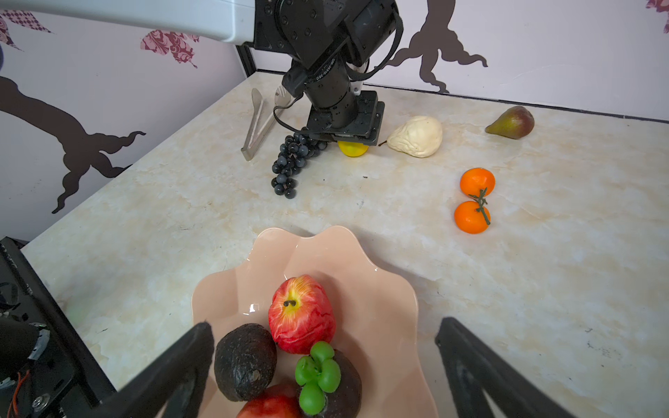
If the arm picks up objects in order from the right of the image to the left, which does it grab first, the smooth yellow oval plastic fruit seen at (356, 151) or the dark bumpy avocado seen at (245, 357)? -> the smooth yellow oval plastic fruit
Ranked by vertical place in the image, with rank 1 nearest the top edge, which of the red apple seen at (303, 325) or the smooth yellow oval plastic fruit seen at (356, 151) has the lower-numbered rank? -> the smooth yellow oval plastic fruit
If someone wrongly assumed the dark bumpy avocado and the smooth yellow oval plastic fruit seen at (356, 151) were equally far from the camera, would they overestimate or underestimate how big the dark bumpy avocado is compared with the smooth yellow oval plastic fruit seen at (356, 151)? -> overestimate
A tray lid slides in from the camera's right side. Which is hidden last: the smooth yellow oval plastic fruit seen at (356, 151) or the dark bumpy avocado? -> the dark bumpy avocado
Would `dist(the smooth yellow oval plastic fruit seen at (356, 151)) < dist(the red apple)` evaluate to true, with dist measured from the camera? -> no
